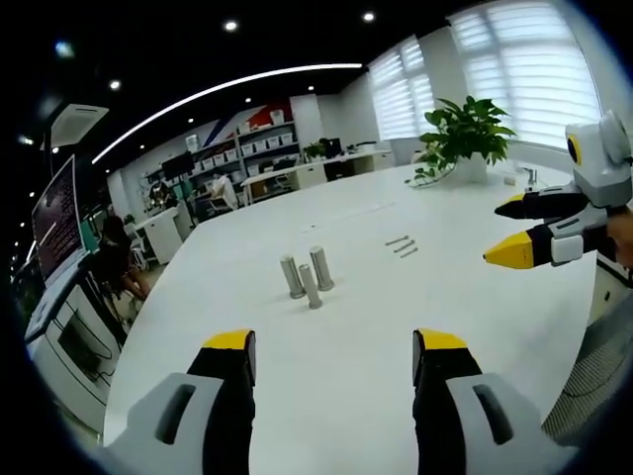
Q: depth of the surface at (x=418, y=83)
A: 249 centimetres
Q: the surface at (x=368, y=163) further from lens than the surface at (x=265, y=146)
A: nope
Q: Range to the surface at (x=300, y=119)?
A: 488 centimetres
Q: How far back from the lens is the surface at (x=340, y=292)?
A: 29 centimetres
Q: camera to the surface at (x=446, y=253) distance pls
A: 32 centimetres
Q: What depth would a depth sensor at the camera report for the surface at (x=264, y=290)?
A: 33 centimetres
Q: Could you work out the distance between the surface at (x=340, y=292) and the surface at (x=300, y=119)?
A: 570 centimetres
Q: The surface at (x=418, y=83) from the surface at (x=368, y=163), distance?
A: 174 centimetres
